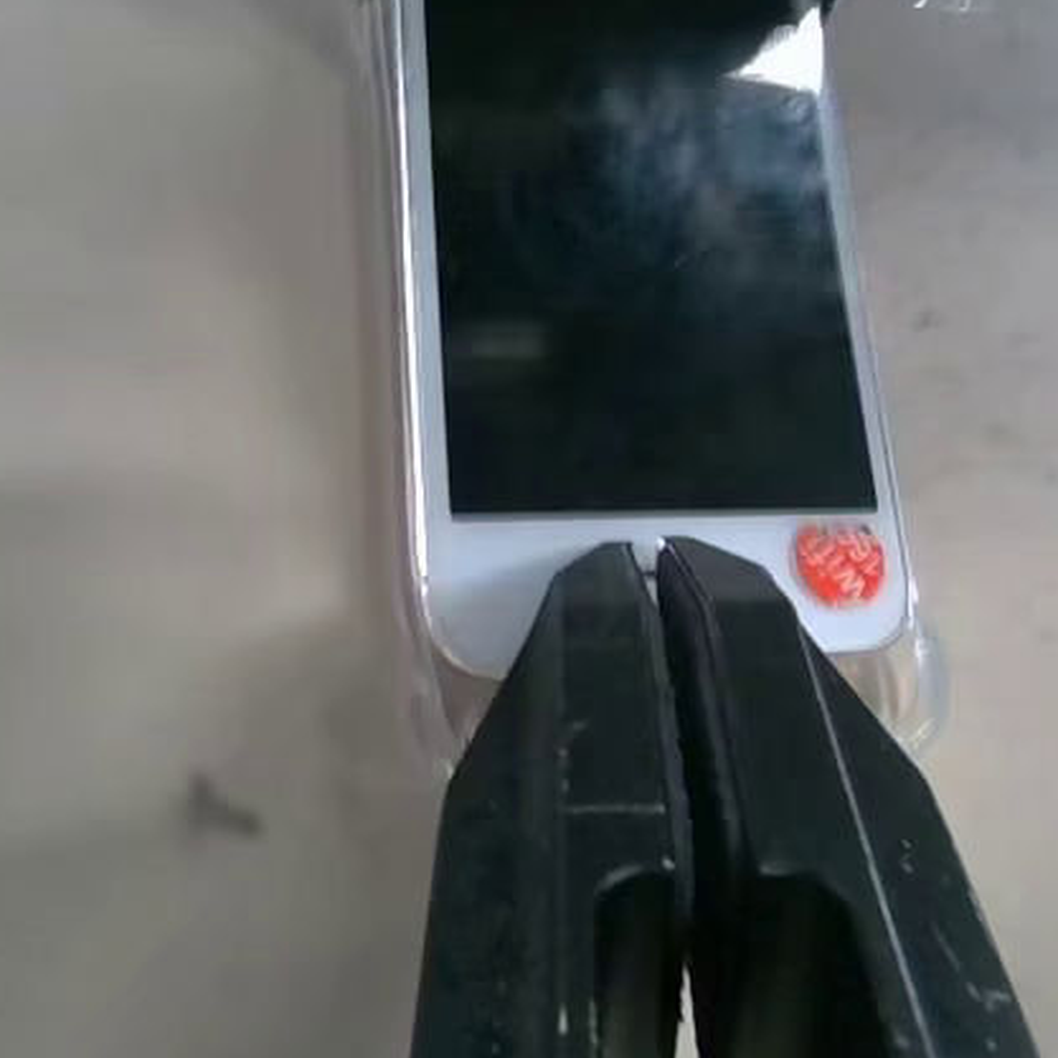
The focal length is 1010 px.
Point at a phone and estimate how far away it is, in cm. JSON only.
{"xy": [640, 359], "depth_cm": 11.0}
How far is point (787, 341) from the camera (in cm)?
11.4
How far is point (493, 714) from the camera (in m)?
0.075
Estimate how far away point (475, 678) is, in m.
0.101
